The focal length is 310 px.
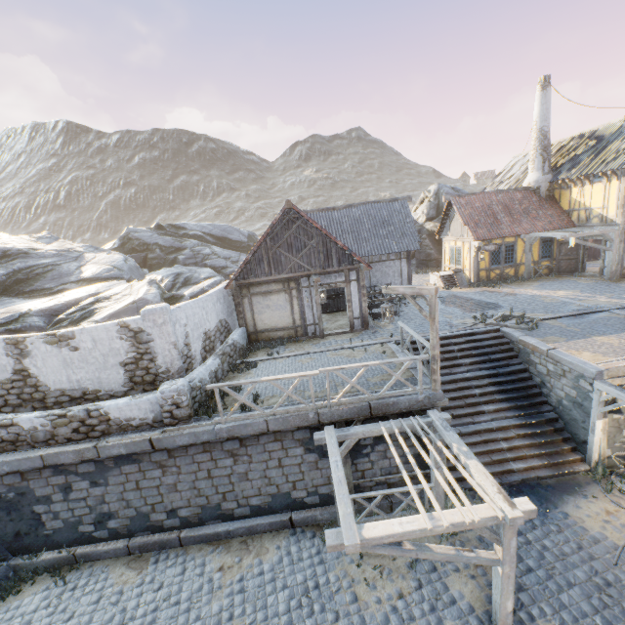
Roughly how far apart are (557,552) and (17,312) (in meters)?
20.4

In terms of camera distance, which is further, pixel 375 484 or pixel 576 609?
pixel 375 484

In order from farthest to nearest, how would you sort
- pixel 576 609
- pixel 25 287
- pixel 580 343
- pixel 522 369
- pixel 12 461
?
pixel 25 287 > pixel 522 369 > pixel 580 343 > pixel 12 461 > pixel 576 609

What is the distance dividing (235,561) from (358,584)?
3232mm

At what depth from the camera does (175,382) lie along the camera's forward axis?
344 inches

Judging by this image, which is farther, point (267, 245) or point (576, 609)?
point (267, 245)

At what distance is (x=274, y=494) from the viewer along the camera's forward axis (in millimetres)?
8945

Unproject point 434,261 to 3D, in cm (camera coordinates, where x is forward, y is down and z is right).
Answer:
(2772, -455, 1078)

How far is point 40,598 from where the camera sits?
26.0ft

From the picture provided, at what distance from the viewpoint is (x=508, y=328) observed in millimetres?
12633

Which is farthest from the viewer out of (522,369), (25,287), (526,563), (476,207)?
(476,207)

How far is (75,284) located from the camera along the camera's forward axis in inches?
726

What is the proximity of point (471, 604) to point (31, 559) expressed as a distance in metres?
11.2

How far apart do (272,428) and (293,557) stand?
3.27 meters

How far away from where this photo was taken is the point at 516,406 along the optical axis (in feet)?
35.4

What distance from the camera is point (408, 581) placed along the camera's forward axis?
723 centimetres

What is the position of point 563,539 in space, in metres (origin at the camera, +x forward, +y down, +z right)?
(7.69, 5.59, 6.19)

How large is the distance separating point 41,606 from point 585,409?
613 inches

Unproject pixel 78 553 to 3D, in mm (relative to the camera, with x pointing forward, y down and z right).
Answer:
(8586, 6614, -6426)

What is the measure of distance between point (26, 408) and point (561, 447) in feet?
53.7

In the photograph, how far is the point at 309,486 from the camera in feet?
29.4

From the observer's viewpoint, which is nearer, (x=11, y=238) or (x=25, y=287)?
(x=25, y=287)

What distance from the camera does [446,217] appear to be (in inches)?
870
